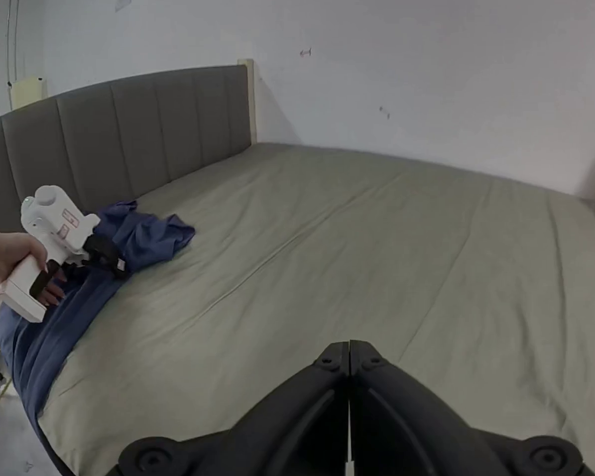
the point at 495,269 depth value: 42 centimeters
the point at 453,102 observed depth: 81 centimeters
the point at 385,71 camera depth: 87 centimeters
